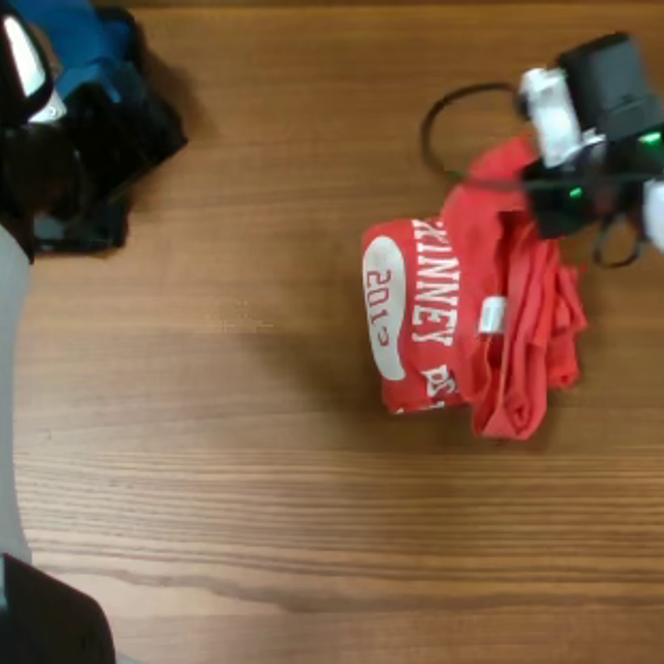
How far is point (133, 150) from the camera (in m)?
0.66
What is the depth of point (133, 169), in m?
0.66
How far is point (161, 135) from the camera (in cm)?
67.1
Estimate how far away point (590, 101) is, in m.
0.71
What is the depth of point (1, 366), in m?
0.48
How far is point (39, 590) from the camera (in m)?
0.43
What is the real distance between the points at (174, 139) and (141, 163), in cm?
2.9
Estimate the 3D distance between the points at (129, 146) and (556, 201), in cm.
34.1
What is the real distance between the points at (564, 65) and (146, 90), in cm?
29.8
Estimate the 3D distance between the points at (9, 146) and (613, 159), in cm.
38.1
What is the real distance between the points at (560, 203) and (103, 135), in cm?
36.0
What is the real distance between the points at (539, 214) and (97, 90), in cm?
35.0
